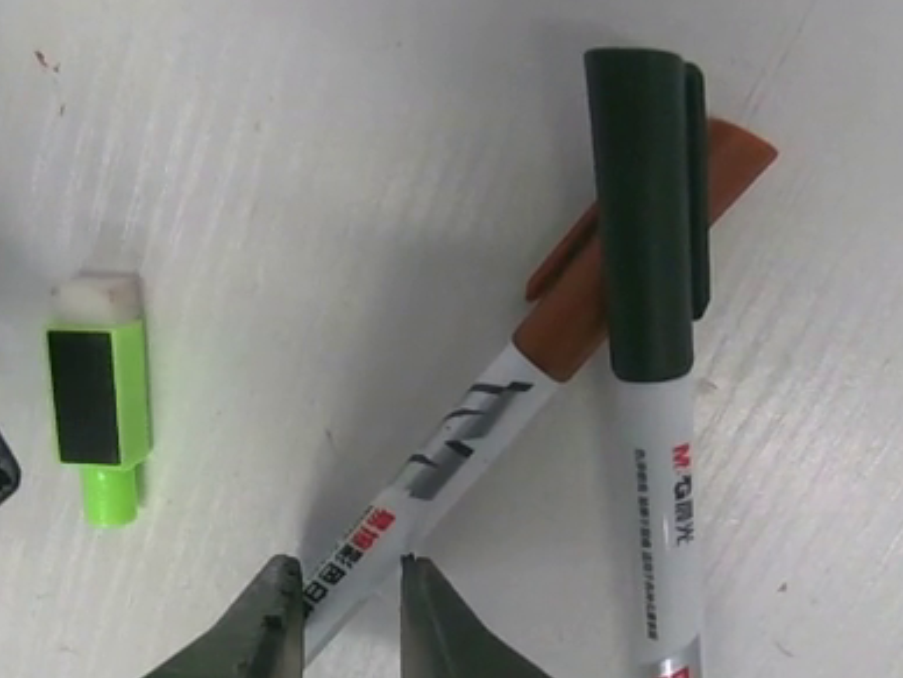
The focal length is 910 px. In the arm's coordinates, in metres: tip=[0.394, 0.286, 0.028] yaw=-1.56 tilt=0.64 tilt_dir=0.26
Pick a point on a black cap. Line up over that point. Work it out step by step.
Black cap: pixel (650, 143)
Going straight down, the gripper lands at: (353, 577)
Gap right in the image ≈ 0.040 m
Gap up in the image ≈ 0.066 m
Image right, in the arm's axes = (cos(yaw), sin(yaw)) = (cos(-1.56), sin(-1.56)) = (0.011, -1.000)
Image up, in the arm's axes = (-sin(yaw), cos(yaw)) = (1.000, 0.011)
Move = gap right × image right + gap up × image up = 0.040 × (0.011, -1.000) + 0.066 × (1.000, 0.011) = (0.066, -0.039) m
Goal = tip + move = (0.394, 0.286) + (0.066, -0.039) = (0.460, 0.247) m
Distance to move = √(0.066² + (-0.039)²) = 0.077 m
Lined up before moving (within 0.02 m)? 0.077 ≥ 0.02, so no
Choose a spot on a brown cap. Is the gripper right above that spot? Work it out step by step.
Brown cap: pixel (562, 334)
Going straight down, the gripper lands at: (353, 577)
Gap right in the image ≈ 0.030 m
Gap up in the image ≈ 0.041 m
Image right, in the arm's axes = (cos(yaw), sin(yaw)) = (cos(-1.56), sin(-1.56)) = (0.011, -1.000)
Image up, in the arm's axes = (-sin(yaw), cos(yaw)) = (1.000, 0.011)
Move = gap right × image right + gap up × image up = 0.030 × (0.011, -1.000) + 0.041 × (1.000, 0.011) = (0.041, -0.030) m
Goal = tip + move = (0.394, 0.286) + (0.041, -0.030) = (0.435, 0.256) m
Distance to move = √(0.041² + (-0.030)²) = 0.051 m
Lined up (within 0.02 m)? 0.051 ≥ 0.02, so no
